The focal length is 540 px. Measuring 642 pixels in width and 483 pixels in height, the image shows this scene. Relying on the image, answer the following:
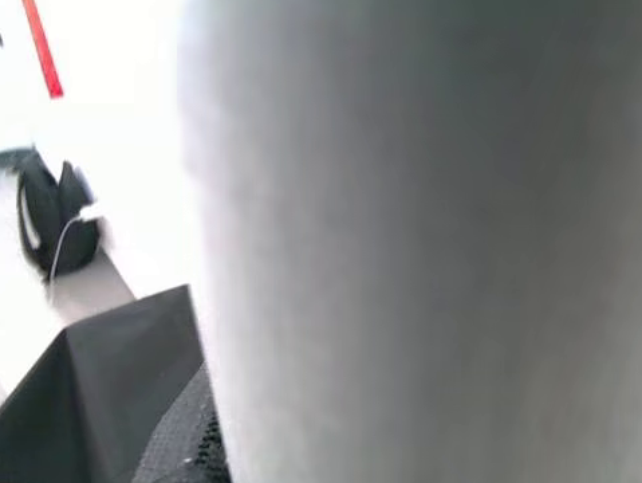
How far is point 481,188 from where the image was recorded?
4.5 cm

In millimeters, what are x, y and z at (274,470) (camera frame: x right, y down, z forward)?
(-5, 27, 63)

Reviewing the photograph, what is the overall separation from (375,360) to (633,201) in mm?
27

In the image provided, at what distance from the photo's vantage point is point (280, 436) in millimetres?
60

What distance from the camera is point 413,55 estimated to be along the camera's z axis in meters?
0.04

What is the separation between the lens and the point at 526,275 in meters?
0.05

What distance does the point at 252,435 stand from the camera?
0.206ft

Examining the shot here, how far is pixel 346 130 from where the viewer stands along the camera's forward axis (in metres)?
0.05

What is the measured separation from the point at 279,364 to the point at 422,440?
0.02 m

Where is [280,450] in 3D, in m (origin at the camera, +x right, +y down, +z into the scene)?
(-0.004, 0.024, 0.061)

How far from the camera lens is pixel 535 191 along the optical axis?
0.04m

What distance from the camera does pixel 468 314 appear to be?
0.161 ft

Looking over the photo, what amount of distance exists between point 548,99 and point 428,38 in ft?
0.04

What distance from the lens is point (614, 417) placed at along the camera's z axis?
0.186 ft

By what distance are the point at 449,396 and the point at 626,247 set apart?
2.2 centimetres

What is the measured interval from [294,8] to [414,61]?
0.01 m

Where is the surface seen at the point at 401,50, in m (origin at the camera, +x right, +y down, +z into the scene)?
(0.006, -0.015, 0.043)
